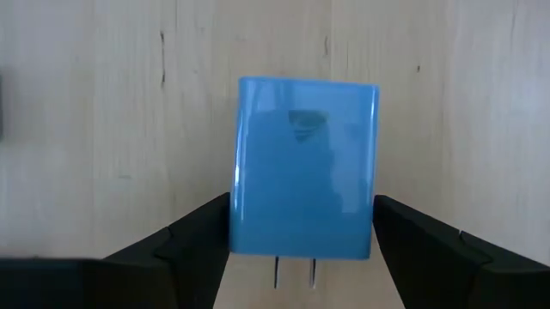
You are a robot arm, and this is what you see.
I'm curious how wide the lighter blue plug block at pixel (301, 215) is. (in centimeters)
approx. 4.2 cm
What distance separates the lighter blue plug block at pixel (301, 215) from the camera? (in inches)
approx. 3.2 in
